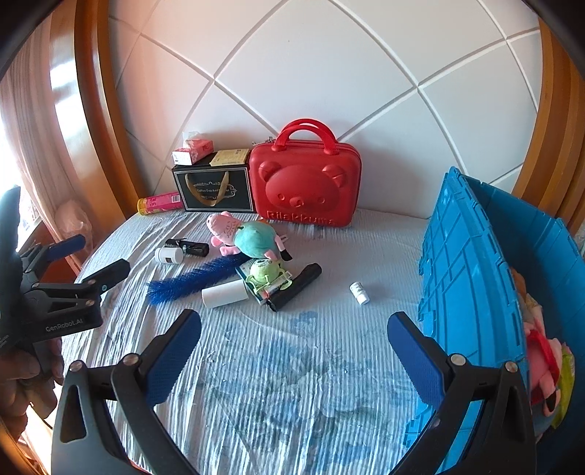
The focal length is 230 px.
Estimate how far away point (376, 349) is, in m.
0.41
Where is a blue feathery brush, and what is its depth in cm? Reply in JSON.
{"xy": [218, 269], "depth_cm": 55.1}
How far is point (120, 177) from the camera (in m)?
0.73
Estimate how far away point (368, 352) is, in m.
0.41
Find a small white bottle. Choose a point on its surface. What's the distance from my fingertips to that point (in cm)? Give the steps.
Where the fingertips would meet: pixel (293, 309), depth ~ 12.9 cm
Small white bottle: pixel (356, 287), depth ~ 49.5 cm
Forward = object depth - fingertip depth = 49.5 - 12.9 = 36.6 cm
Right of the fingertips ~ 14.7 cm
Down from the fingertips ~ 5.4 cm
Total distance = sqrt(forward**2 + right**2 + down**2) = sqrt(36.6**2 + 14.7**2 + 5.4**2) = 39.8 cm
